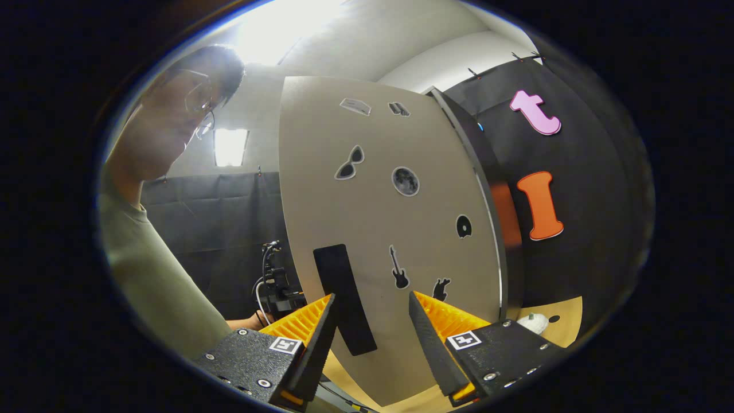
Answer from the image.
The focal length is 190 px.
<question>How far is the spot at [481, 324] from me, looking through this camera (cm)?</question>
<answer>7.1 centimetres</answer>
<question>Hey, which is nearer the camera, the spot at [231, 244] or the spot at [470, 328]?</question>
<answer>The spot at [470, 328]</answer>
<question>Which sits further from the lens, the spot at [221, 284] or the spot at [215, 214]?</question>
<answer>The spot at [215, 214]</answer>
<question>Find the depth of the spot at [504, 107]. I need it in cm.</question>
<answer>46.2 centimetres</answer>
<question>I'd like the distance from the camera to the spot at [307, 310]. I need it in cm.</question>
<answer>10.5 centimetres</answer>
